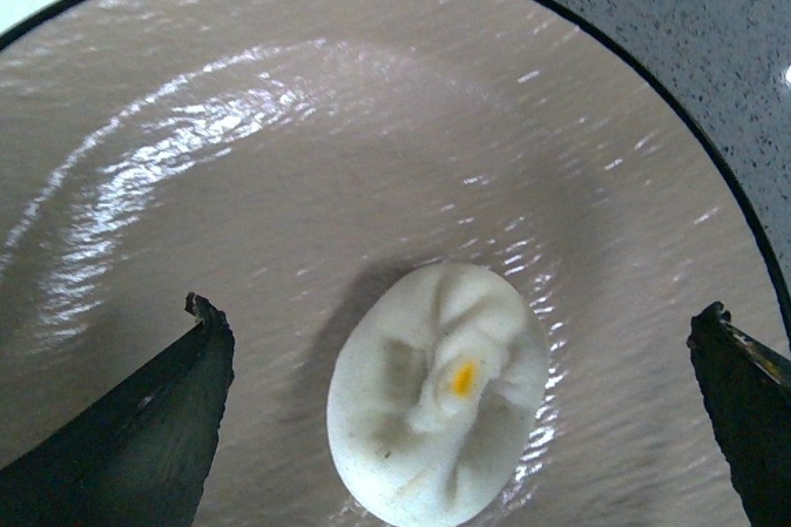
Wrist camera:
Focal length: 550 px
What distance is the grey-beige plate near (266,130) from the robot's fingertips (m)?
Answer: 0.084 m
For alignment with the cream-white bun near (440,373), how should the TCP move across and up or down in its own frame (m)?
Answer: left by 0.002 m and down by 0.020 m
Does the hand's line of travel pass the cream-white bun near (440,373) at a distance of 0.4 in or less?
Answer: nope
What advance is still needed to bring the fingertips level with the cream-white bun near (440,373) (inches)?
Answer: 0.4 in
